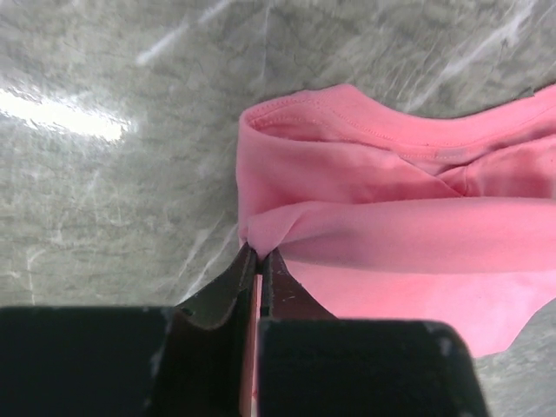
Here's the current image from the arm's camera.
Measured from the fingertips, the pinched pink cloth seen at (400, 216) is 0.078 meters away.
